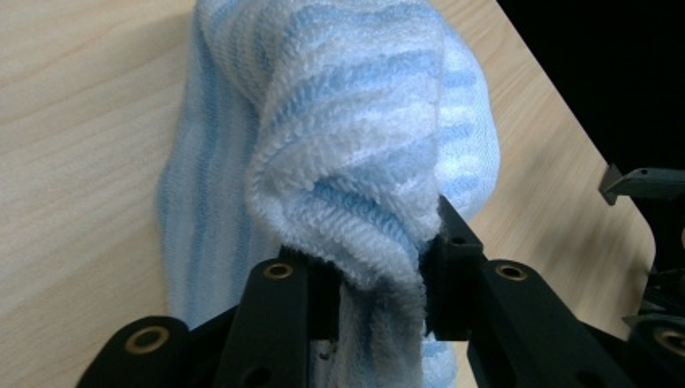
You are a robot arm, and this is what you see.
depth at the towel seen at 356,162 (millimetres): 75
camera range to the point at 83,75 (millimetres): 151
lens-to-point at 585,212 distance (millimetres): 304
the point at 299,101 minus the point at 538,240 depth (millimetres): -183
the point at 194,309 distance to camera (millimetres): 128
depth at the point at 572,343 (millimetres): 53
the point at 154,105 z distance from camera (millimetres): 161
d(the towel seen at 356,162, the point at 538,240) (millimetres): 242
